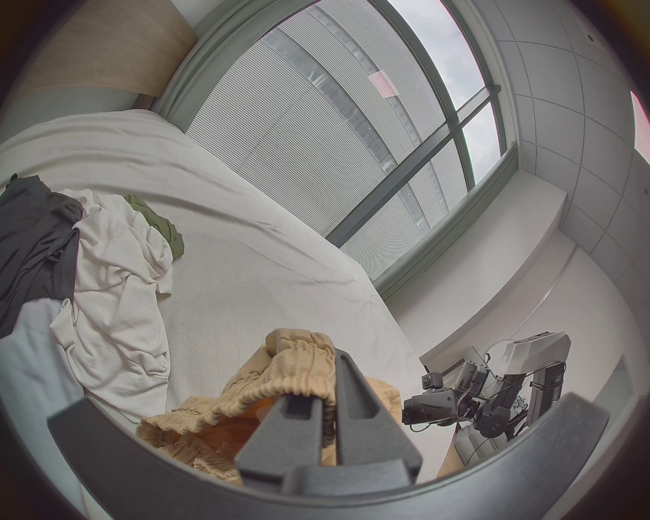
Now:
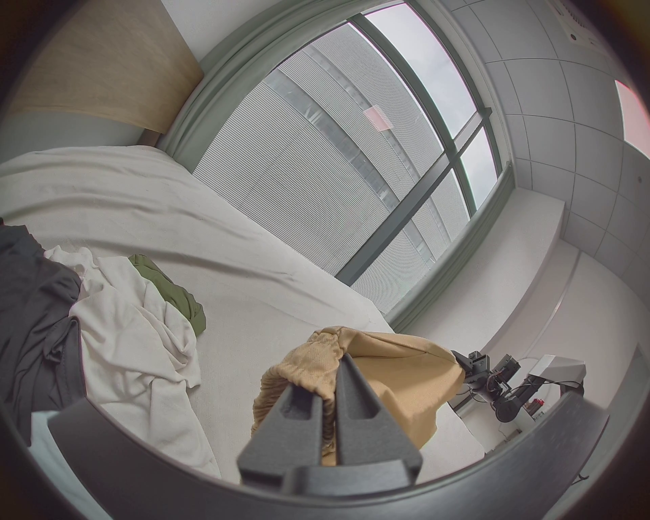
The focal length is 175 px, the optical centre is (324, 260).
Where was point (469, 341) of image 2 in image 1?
[454, 313]
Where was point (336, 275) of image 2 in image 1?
[327, 237]
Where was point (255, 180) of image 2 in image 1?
[247, 139]
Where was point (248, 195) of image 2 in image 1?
[240, 153]
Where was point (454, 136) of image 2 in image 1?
[458, 108]
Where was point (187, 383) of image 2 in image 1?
[158, 287]
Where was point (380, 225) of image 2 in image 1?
[374, 189]
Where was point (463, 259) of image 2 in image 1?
[457, 233]
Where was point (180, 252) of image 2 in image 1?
[169, 195]
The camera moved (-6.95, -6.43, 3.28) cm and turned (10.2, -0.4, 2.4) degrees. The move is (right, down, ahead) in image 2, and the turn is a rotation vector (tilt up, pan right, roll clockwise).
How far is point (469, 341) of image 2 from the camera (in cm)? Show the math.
Same point in image 1: (454, 313)
Lens distortion: too large to triangulate
Estimated depth ≈ 135.2 cm
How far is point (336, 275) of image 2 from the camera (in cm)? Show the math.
Same point in image 1: (327, 237)
Lens distortion: small
Without the rotation = (327, 237) rotated by (-10.2, 0.4, -2.4) degrees = (328, 268)
Disparity in x = 328 - 336 = -8 px, too small to triangulate
Estimated depth ≈ 152.2 cm
